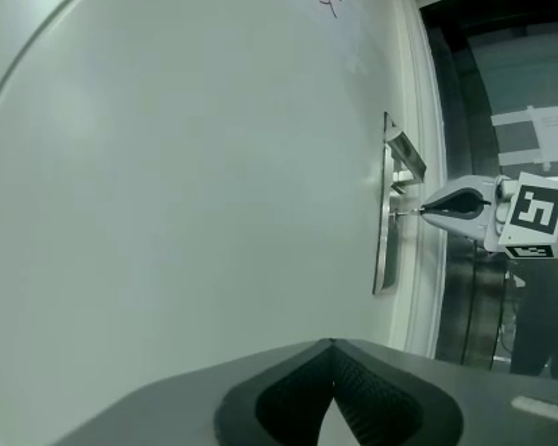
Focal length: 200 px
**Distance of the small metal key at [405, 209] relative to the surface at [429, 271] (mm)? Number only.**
137

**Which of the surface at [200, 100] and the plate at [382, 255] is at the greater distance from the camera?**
plate at [382, 255]

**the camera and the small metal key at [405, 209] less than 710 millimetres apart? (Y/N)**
Y

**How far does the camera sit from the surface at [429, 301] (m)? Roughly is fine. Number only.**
0.31

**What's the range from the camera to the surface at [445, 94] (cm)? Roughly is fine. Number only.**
54

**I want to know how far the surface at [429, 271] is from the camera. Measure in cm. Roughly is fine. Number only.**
32

